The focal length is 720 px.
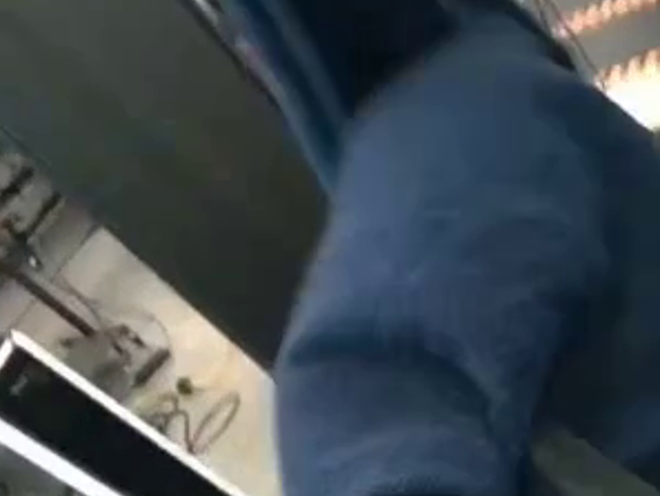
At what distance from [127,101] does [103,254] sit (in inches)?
140.69

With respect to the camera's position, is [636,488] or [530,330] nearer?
[636,488]

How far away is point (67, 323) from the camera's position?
399.0cm

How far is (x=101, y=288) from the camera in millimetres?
4622

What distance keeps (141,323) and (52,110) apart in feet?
7.45

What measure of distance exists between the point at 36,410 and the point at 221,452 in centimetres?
121.9

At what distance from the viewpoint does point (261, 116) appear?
6.258ft

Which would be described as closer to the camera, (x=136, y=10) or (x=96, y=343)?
(x=136, y=10)

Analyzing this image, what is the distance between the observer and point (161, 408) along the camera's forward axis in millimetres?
2983

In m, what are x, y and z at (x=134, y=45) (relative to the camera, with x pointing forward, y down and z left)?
(1.731, -0.448, 0.429)

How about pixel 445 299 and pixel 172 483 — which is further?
pixel 172 483

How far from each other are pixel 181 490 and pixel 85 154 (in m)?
0.75

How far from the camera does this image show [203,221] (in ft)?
5.94

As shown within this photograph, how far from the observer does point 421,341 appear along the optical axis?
0.10 m

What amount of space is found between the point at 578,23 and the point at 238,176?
70.59 inches

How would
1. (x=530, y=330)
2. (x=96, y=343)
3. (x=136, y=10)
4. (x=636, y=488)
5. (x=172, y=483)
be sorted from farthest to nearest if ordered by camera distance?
(x=96, y=343), (x=136, y=10), (x=172, y=483), (x=530, y=330), (x=636, y=488)

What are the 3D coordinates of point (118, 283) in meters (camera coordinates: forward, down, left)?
(4.434, 0.220, 1.219)

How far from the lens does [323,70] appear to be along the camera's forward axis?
176mm

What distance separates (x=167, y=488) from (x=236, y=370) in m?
1.34

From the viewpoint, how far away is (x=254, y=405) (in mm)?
2532

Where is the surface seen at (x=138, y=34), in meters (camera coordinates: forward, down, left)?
(1.740, -0.475, 0.420)

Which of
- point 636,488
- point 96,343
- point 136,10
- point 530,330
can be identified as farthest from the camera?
point 96,343

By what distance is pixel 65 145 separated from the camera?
5.387ft
